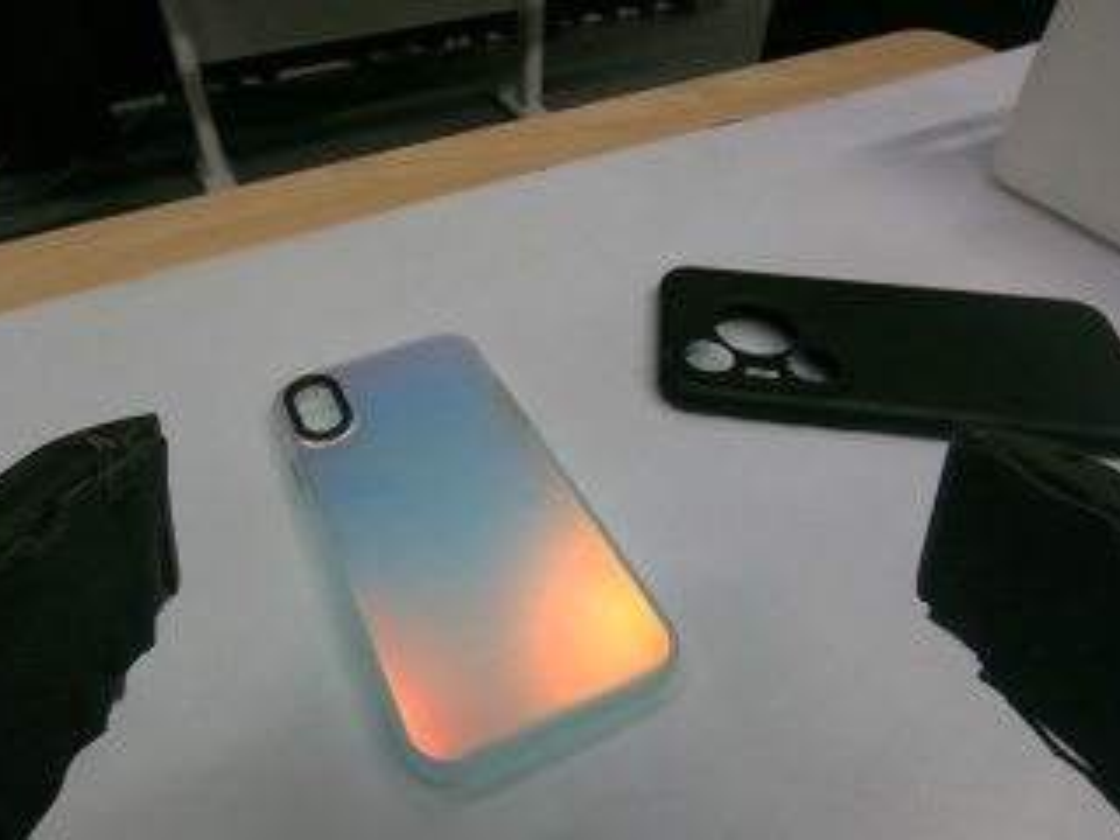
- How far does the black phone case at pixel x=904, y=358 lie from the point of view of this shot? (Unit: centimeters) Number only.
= 26.4
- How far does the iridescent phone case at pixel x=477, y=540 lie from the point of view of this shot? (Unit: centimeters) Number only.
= 21.9
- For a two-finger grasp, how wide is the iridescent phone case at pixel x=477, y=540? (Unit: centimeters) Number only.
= 7.6
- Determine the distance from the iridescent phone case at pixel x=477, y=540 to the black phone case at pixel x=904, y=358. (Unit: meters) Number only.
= 0.165
